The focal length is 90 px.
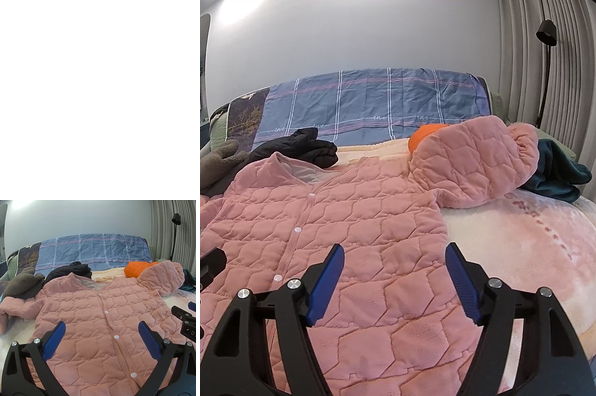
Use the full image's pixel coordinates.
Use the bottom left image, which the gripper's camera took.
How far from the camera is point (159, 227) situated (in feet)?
3.060

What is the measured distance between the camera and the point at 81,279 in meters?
0.392

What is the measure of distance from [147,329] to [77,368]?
14.6 centimetres

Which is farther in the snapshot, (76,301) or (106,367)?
(76,301)

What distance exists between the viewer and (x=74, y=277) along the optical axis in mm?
367

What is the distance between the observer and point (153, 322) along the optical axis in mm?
226

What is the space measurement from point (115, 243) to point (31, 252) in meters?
1.137

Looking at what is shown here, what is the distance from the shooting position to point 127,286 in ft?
1.310

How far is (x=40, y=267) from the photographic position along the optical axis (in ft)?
2.875

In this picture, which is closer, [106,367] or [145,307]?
[106,367]

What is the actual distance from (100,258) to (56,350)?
101.9cm

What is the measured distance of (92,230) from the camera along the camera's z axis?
41.31 inches

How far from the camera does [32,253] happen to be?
2.978 feet

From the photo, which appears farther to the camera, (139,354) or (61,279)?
(61,279)

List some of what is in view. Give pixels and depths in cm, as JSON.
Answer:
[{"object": "pink quilted jacket", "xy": [101, 320], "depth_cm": 24.6}, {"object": "brown fleece", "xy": [23, 281], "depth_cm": 30.6}, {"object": "blue checked pillow", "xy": [94, 250], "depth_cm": 101.0}, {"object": "black garment", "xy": [71, 271], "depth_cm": 39.7}]

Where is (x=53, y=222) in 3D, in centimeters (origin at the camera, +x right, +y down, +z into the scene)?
(-64.6, -105.4, 87.7)

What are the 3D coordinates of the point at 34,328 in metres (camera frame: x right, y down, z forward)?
(-0.204, 0.098, 0.233)

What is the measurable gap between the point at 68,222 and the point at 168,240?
4.930ft
